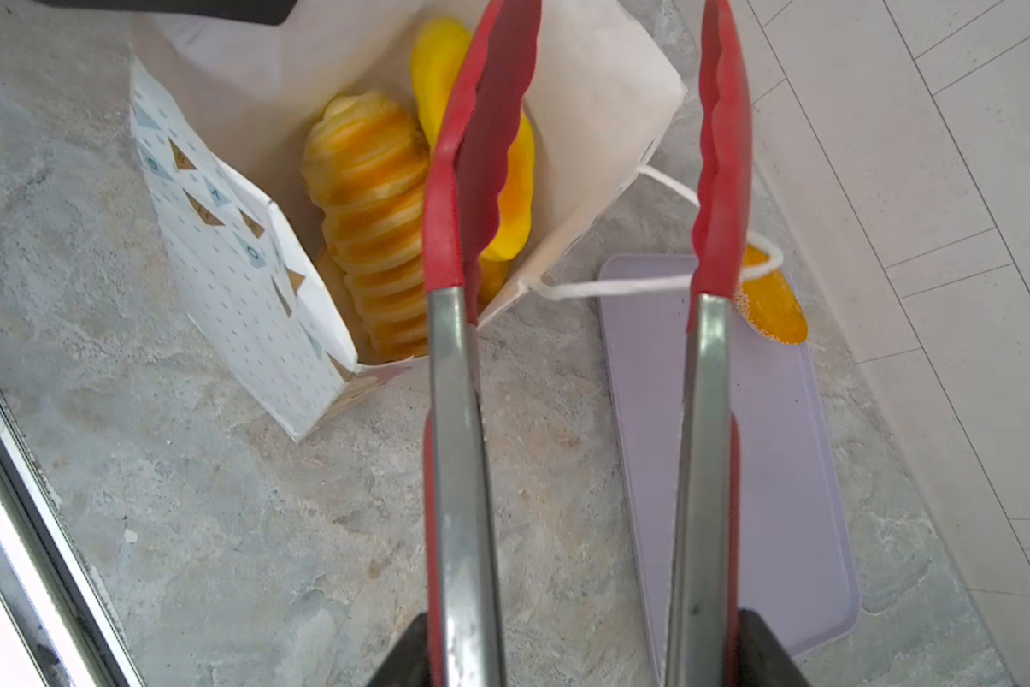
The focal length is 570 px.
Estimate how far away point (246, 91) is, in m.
0.246
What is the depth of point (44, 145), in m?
0.379
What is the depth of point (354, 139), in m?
0.285
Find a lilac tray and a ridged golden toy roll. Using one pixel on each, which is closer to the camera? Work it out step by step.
Lilac tray: at (797, 573), depth ≈ 58.9 cm
Ridged golden toy roll: at (364, 150), depth ≈ 28.7 cm
Compare the depths: 28.7 < 58.9
Closer to the camera: ridged golden toy roll
